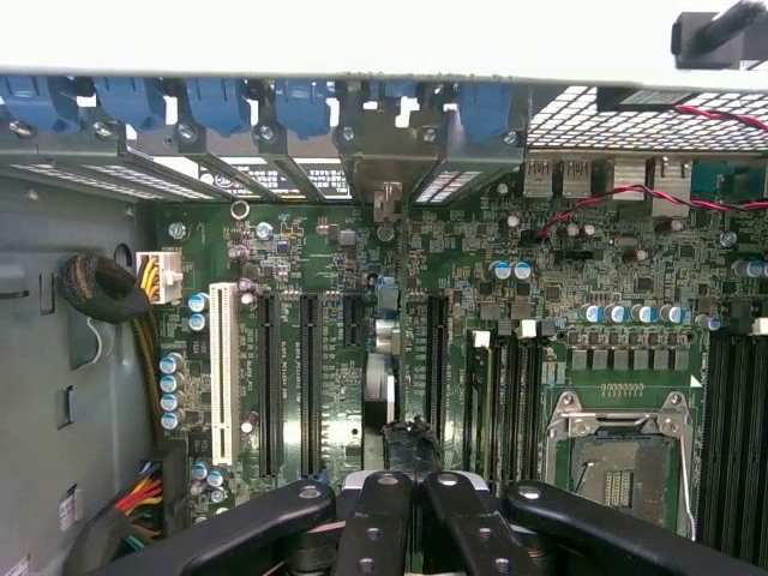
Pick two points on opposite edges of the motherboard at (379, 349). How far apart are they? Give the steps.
Physical span ≈ 27.2 cm
Edge pixels: (163, 343), (707, 360)
Span in the image = sqrt((707 - 163)^2 + (360 - 343)^2) = 544 px
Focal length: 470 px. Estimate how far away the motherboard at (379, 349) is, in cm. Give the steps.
Depth = focal length * physical span / span in the image = 470 * 27.2 / 544 = 23.5 cm
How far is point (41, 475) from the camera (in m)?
0.161
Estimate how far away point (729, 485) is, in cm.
24.2
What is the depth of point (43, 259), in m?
0.160
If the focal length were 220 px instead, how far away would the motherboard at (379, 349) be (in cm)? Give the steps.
Depth = focal length * physical span / span in the image = 220 * 27.2 / 544 = 11.0 cm
